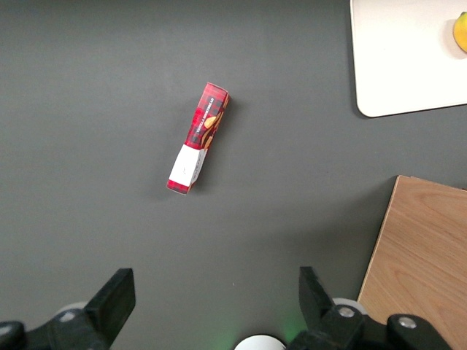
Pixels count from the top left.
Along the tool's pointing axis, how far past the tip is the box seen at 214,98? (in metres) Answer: 0.376 metres
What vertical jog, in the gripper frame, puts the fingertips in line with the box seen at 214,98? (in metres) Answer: 0.138 metres up
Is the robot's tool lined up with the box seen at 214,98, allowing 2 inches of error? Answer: No
